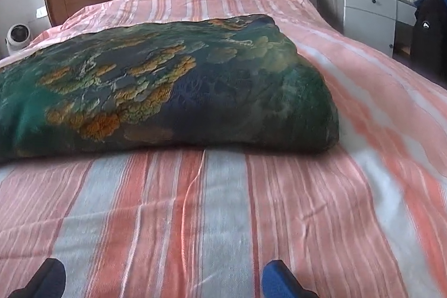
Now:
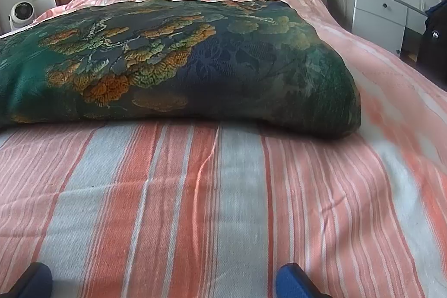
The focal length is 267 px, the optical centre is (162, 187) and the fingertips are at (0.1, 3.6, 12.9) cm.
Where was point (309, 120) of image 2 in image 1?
[288, 140]
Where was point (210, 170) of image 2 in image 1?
[197, 190]
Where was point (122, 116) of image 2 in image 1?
[117, 148]
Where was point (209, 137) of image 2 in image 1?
[196, 160]
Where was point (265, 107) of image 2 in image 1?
[245, 132]
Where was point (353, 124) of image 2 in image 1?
[331, 139]
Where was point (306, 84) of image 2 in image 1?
[283, 107]
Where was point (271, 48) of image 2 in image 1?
[249, 75]
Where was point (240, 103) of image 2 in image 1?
[222, 130]
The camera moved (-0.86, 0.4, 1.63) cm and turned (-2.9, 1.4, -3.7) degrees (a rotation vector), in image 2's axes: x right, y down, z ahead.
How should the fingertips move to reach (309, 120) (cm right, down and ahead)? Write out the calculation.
Same point in image 1: (288, 140)
Lens distortion: too large to triangulate
Depth ≈ 14.2 cm
Right of the camera ≈ 9.0 cm
Down from the camera ≈ -4.1 cm
Offset = (right, down, depth) − fingertips = (9.0, -4.1, 14.2) − (0.1, 3.6, 12.9) = (8.9, -7.7, 1.3) cm
Would closing now pinch that exact spot? no
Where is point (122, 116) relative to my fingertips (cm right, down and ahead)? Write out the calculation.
Same point in image 1: (117, 148)
Lens distortion: too large to triangulate
Depth ≈ 16.7 cm
Right of the camera ≈ -2.6 cm
Down from the camera ≈ -4.6 cm
Offset = (right, down, depth) − fingertips = (-2.6, -4.6, 16.7) − (0.1, 3.6, 12.9) = (-2.7, -8.2, 3.8) cm
Would closing now pinch that exact spot? no
